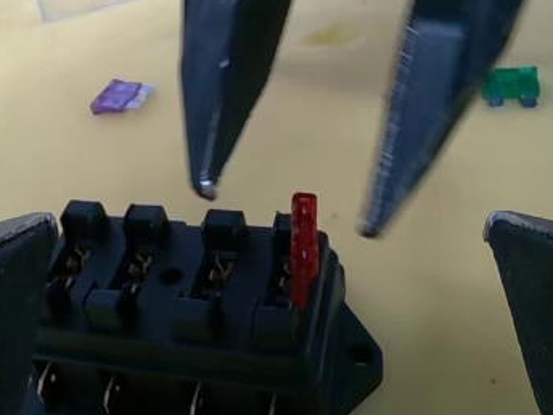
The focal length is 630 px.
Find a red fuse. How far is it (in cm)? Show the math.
Pixel: (303, 201)
Edge pixels: (304, 193), (304, 308)
Span in the image = 308 - 193 = 115 px
True span ≈ 2.3 cm
Distance from the camera = focal length · true span / span in the image = 630 · 2.3 / 115 = 12.6 cm
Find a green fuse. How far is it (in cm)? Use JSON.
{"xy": [521, 89], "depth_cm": 20.3}
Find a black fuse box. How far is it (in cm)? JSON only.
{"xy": [177, 354], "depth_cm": 12.1}
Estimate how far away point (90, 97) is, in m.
0.245
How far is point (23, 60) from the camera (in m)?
0.278
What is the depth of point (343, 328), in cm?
14.4
